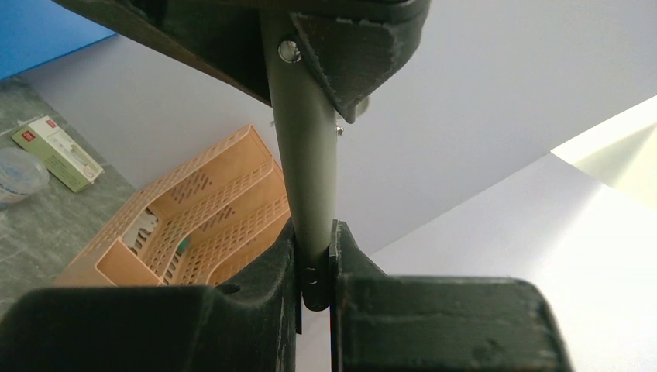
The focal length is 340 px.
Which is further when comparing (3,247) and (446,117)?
(446,117)

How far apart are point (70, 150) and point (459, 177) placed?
2.590ft

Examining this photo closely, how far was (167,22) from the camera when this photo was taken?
6.5 centimetres

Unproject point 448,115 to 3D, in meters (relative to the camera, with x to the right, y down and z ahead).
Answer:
(0.254, -0.153, 0.751)

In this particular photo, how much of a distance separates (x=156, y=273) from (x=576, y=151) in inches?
39.66

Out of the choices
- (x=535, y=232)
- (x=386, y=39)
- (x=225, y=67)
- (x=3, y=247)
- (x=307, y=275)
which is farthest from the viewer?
(x=535, y=232)

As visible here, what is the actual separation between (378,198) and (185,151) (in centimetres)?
43.9

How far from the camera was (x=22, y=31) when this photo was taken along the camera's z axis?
1.565ft

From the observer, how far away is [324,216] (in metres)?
0.110

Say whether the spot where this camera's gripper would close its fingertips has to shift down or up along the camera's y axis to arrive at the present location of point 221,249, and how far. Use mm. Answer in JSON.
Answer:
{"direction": "down", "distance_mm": 107}

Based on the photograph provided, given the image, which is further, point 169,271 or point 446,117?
point 446,117

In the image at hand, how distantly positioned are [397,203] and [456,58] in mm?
351

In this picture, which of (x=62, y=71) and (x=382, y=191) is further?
(x=382, y=191)

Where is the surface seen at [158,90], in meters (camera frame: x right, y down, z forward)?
(-0.325, -0.174, 0.616)

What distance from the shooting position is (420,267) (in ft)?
2.556

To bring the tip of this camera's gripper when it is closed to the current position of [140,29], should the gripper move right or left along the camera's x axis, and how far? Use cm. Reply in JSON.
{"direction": "left", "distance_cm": 3.3}

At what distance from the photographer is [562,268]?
0.624 m

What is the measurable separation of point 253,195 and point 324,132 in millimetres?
640

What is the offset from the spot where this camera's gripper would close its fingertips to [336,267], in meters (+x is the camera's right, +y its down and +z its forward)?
(0.006, 0.004, -0.058)

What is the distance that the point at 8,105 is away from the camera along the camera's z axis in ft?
1.653

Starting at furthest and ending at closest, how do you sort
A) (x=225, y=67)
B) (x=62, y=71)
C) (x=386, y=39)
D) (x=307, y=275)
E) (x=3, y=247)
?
(x=62, y=71)
(x=3, y=247)
(x=307, y=275)
(x=225, y=67)
(x=386, y=39)

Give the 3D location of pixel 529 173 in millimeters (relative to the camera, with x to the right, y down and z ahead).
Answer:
(495, -27, 848)

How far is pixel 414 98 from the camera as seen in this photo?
714 mm

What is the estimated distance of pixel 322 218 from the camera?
11.0cm

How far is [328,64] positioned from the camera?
2.73 inches

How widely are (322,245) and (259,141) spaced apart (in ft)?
1.923

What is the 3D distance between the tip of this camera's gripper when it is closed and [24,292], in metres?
0.436
